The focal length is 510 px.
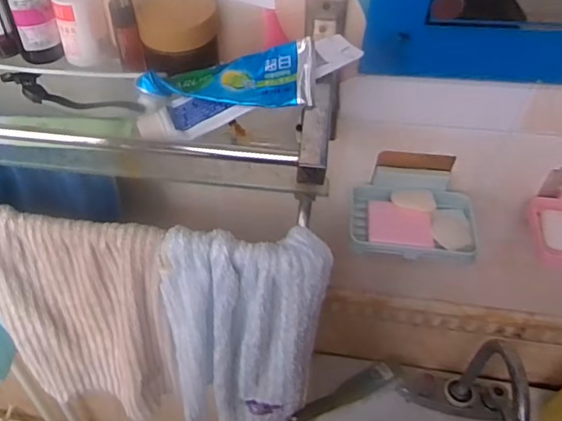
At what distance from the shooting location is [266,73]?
1.339ft

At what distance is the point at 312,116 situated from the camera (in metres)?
0.395

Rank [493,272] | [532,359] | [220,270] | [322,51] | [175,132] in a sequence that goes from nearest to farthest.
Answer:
[175,132]
[322,51]
[220,270]
[493,272]
[532,359]

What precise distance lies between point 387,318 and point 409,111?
0.352 metres

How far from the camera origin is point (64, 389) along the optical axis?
0.703 meters

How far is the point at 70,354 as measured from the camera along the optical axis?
2.158 feet

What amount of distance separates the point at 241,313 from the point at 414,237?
7.67 inches

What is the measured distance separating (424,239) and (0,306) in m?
0.485

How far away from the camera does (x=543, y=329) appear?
768 mm

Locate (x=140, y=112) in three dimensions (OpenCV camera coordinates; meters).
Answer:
(-0.116, -0.081, 0.414)

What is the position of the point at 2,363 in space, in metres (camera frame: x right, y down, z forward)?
(-0.431, 0.237, 0.736)

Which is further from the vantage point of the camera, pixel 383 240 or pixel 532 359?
pixel 532 359

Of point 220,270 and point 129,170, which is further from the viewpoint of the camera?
point 220,270

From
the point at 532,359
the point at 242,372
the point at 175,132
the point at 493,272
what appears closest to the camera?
the point at 175,132

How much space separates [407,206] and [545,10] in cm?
101.5

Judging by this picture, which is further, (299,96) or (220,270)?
(220,270)

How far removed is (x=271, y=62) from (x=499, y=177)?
12.34 inches

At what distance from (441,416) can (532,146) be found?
463 millimetres

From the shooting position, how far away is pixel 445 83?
51.7 centimetres

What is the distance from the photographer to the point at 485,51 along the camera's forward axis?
1.589 feet

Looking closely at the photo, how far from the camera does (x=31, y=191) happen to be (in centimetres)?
58.0

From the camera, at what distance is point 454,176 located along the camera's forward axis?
23.46 inches

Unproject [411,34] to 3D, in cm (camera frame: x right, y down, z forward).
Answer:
(11.2, -15.4, 47.7)
